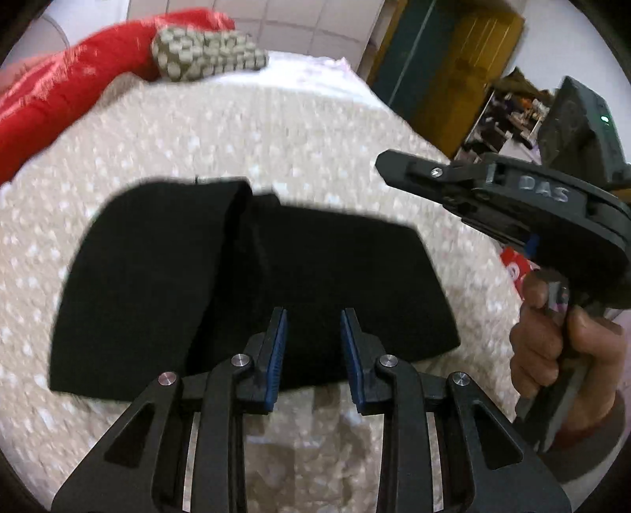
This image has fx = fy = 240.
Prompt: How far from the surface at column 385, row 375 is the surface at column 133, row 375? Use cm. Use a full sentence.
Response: The surface at column 133, row 375 and the surface at column 385, row 375 sit about 13.2 cm from each other.

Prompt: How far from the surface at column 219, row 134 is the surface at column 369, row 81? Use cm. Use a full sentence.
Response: The surface at column 369, row 81 and the surface at column 219, row 134 sit about 276.6 cm from each other.

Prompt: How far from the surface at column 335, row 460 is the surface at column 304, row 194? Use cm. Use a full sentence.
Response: The surface at column 304, row 194 and the surface at column 335, row 460 sit about 24.2 cm from each other.

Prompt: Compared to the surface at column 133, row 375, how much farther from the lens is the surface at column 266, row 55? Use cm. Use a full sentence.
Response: Along the optical axis, the surface at column 266, row 55 is offset behind the surface at column 133, row 375 by 51.3 cm.

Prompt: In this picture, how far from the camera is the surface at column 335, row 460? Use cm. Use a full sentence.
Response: The z-distance from the camera to the surface at column 335, row 460 is 11.2 cm.

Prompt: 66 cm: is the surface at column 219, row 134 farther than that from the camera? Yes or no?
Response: No

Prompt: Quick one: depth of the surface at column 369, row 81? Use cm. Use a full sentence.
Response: From where the picture was taken, the surface at column 369, row 81 is about 219.1 cm away.

